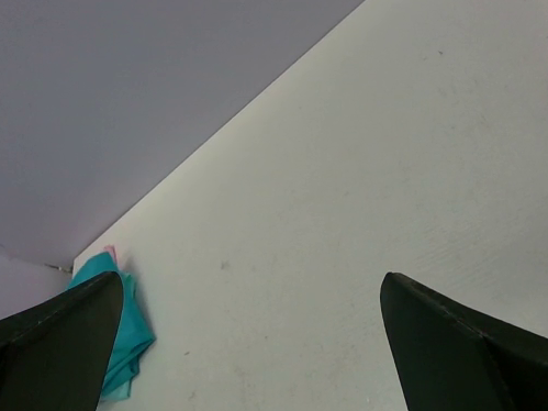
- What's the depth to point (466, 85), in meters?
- Point (466, 85) sits about 0.44 m away.
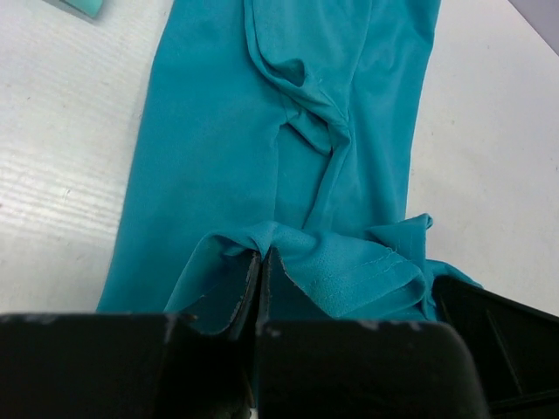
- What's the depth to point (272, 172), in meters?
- Point (272, 172) sits about 0.24 m away.
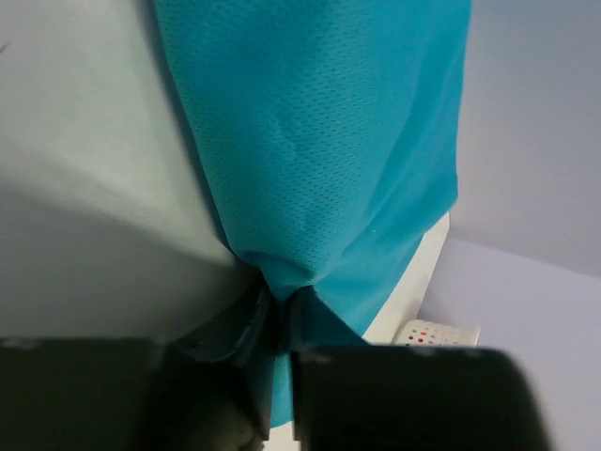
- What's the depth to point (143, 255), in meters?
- Point (143, 255) sits about 0.10 m away.
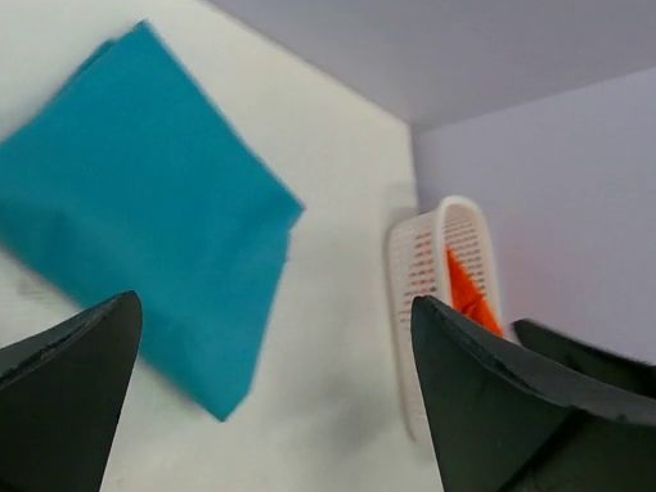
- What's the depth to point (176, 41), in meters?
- Point (176, 41) sits about 0.43 m away.
